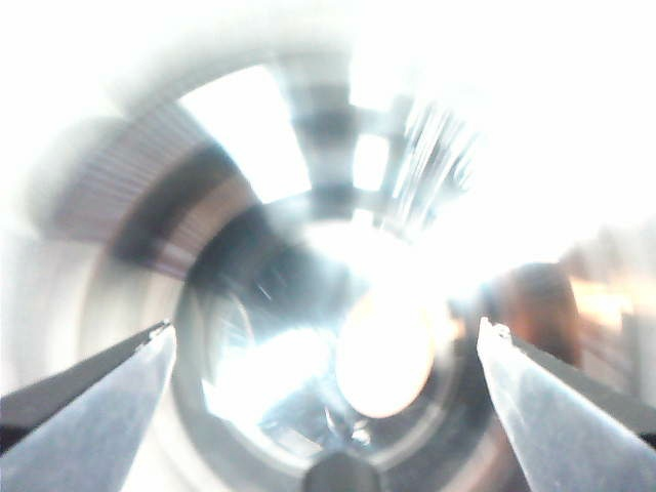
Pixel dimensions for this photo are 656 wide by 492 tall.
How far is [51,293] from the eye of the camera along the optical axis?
0.185 metres

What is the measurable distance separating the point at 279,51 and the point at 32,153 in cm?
11.8

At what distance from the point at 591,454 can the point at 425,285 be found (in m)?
0.202

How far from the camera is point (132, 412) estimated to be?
0.095 meters

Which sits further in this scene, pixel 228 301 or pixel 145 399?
pixel 228 301

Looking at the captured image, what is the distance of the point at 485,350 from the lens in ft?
0.400

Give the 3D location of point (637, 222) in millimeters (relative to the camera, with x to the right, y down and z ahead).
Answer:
(119, -9, 184)

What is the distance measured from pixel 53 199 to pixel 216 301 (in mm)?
107

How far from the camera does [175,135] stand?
8.41 inches

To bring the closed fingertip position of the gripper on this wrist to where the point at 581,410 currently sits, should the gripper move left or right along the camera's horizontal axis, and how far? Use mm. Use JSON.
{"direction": "right", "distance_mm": 46}

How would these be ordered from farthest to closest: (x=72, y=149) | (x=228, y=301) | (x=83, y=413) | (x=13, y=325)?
1. (x=228, y=301)
2. (x=72, y=149)
3. (x=13, y=325)
4. (x=83, y=413)

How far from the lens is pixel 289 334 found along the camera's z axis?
28.4 cm

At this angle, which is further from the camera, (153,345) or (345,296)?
(345,296)

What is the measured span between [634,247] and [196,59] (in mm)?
204

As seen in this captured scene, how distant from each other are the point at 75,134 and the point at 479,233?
19.6cm

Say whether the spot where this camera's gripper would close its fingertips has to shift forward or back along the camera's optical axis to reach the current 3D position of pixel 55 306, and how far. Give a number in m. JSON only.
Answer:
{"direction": "forward", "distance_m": 0.052}

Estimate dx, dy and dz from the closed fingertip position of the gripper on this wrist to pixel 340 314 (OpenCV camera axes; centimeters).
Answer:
(0.3, 1.7, 15.3)

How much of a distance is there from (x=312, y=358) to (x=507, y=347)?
18.3 centimetres

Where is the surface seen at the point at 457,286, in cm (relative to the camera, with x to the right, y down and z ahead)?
(7.0, 2.4, 26.8)

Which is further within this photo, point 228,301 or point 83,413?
point 228,301

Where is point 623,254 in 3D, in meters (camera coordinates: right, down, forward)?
(0.114, 0.004, 0.184)

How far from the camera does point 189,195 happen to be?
9.06 inches

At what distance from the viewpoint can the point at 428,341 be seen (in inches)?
11.04

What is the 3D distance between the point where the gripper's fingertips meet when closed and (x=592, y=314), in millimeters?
123

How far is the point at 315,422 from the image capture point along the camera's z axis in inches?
10.71

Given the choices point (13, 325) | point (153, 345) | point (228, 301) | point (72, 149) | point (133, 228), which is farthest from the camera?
point (228, 301)

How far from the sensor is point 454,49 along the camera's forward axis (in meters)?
0.238
